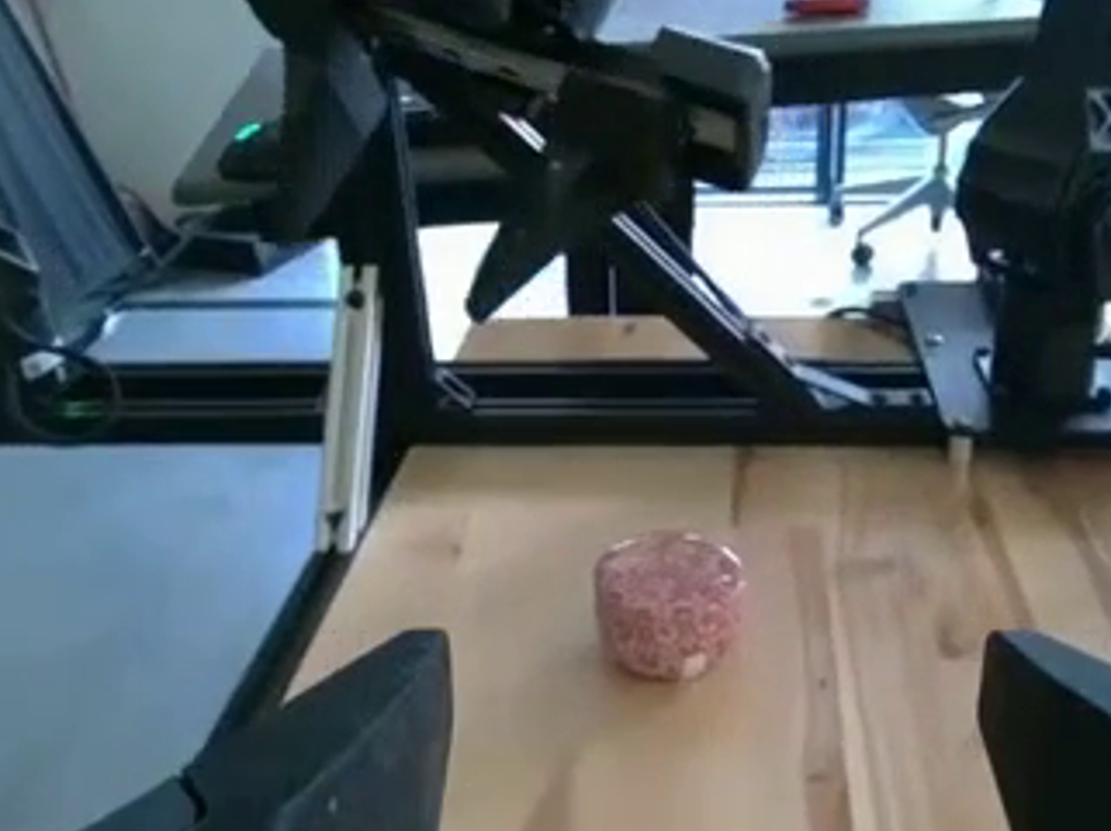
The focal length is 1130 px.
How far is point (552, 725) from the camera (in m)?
0.446
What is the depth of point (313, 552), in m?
0.561
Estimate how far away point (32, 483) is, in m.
2.410
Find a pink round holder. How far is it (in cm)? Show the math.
Location: (666, 576)
Edges: (669, 534), (669, 680)
Size in pixels = 680 - 534 = 146 px
True size ≈ 6.1 cm
Distance = focal length * true size / size in pixels = 1130 * 6.1 / 146 = 47.2 cm
